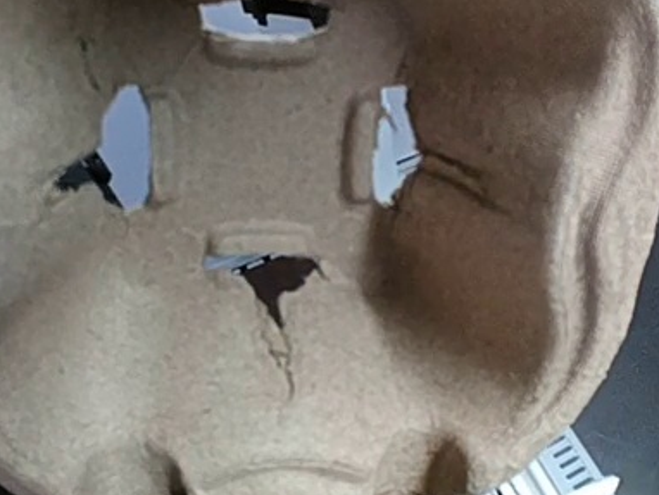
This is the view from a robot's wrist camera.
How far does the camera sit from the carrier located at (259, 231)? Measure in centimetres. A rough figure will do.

Roughly 10cm.

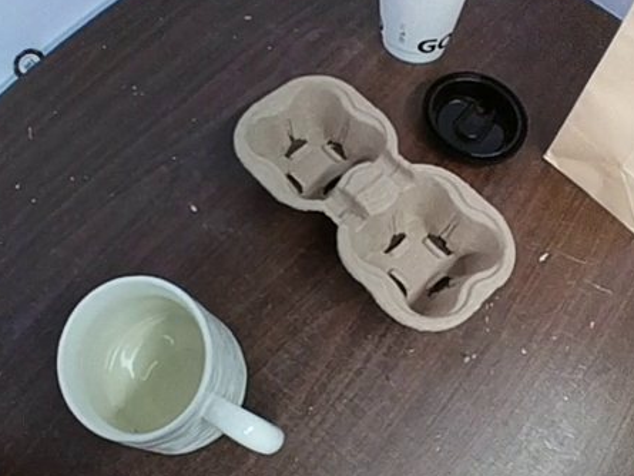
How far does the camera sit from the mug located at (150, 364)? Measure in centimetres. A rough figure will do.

Roughly 30cm.

